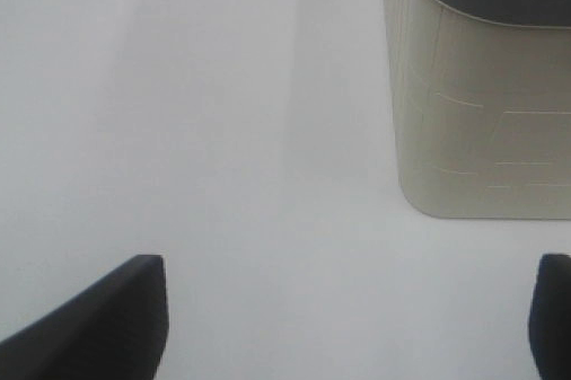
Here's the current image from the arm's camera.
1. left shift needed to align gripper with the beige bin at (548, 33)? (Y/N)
N
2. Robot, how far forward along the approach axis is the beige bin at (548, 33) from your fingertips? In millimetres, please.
161 millimetres
